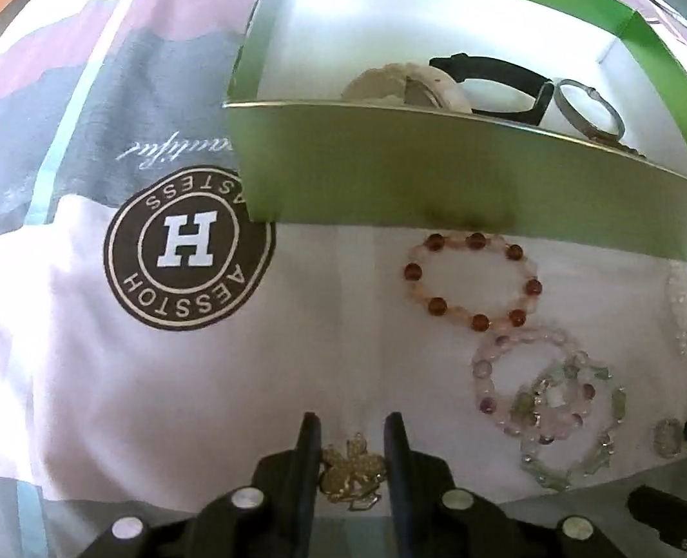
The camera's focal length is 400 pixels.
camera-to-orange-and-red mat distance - orange-and-red mat not visible
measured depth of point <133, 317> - 15.4cm
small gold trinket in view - true
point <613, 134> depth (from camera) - 22.3cm
